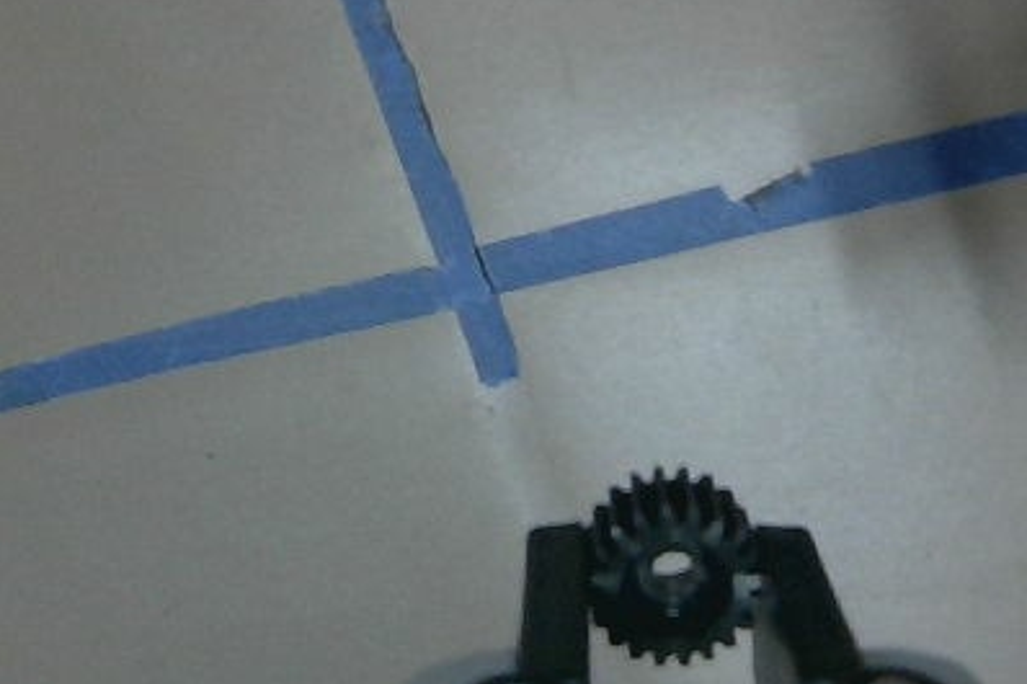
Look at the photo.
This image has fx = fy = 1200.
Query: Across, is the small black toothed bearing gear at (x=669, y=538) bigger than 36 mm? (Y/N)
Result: N
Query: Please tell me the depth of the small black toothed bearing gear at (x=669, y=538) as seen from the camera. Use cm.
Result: 15.1 cm
